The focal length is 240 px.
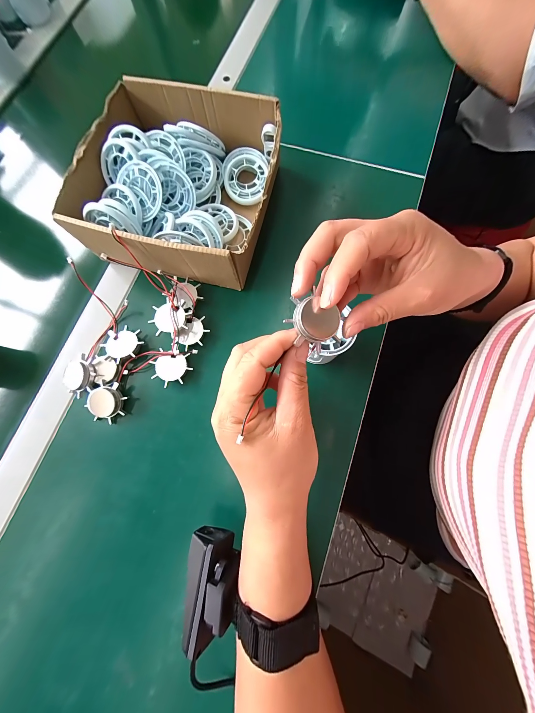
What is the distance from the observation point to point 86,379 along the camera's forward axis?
0.26 m

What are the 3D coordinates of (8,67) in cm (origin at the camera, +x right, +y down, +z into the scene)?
(-40.1, -44.8, 38.0)

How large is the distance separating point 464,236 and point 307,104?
53.1cm

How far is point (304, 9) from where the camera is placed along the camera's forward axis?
16.68 inches

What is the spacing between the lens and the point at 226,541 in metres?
0.20

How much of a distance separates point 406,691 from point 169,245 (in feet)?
4.03

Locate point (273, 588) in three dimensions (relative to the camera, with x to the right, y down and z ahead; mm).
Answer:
(4, 143, 151)

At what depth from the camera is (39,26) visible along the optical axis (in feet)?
1.36

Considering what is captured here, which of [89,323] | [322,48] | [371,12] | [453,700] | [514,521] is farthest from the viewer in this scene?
[453,700]

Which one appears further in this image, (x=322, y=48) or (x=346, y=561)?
(x=346, y=561)

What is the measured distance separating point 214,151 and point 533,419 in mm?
399

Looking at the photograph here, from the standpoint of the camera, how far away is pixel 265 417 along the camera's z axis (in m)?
0.16

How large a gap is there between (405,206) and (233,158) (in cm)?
24.2

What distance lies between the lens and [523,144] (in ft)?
1.51

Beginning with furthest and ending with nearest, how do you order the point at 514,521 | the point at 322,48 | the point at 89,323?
the point at 322,48 > the point at 89,323 > the point at 514,521

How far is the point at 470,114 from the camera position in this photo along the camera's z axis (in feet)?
1.68

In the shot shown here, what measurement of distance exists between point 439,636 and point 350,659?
0.31 meters

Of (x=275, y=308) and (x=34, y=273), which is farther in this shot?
(x=34, y=273)

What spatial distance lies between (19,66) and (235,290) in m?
0.53

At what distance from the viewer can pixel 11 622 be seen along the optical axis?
22.2 cm

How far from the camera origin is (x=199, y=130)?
0.27 meters

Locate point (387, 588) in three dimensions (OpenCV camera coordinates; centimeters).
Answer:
(38.5, 74.7, 79.0)

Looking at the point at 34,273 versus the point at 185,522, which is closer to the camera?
the point at 185,522
